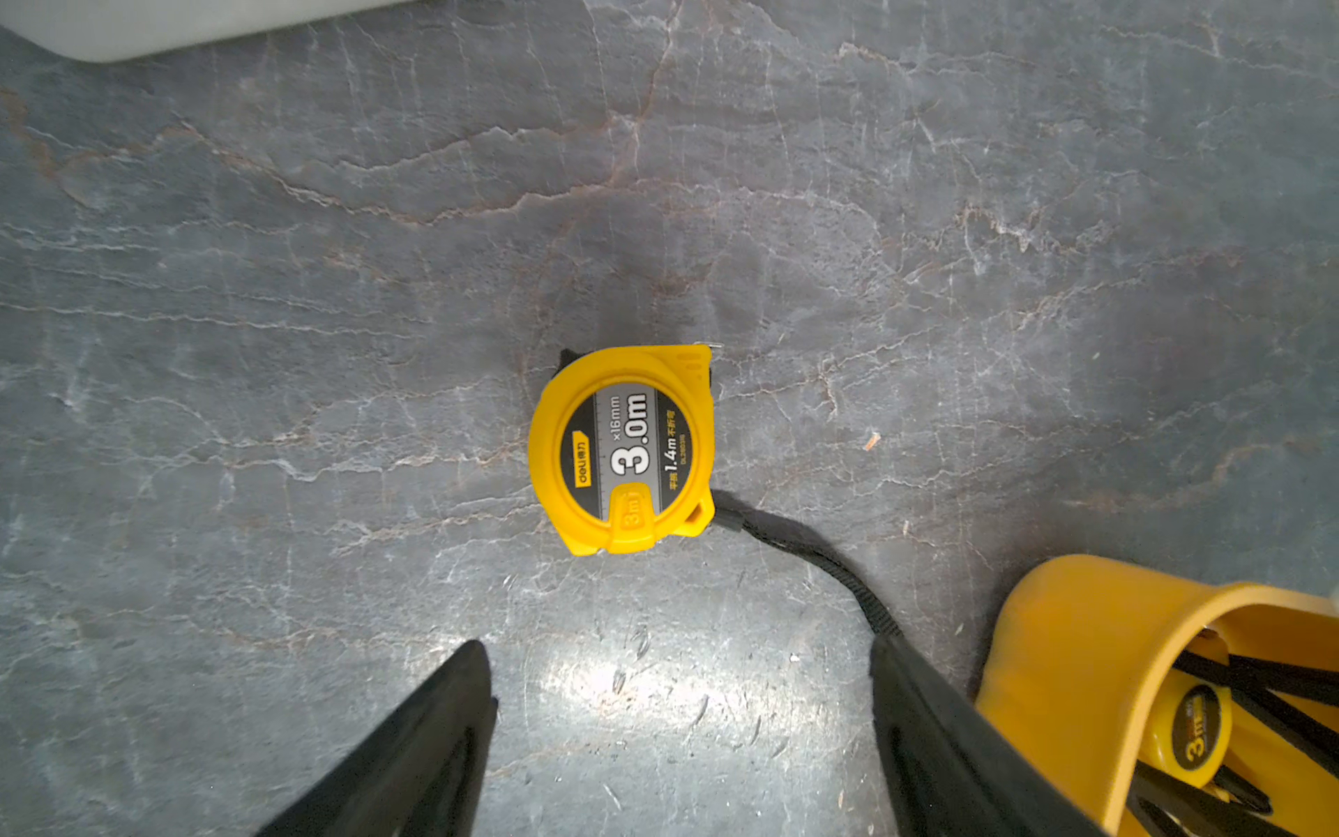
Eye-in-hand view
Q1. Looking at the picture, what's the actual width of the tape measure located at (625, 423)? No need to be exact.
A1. 0.06 m

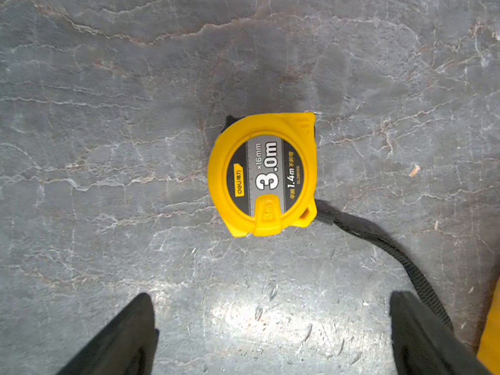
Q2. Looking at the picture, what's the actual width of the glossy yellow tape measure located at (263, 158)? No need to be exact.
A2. 0.06 m

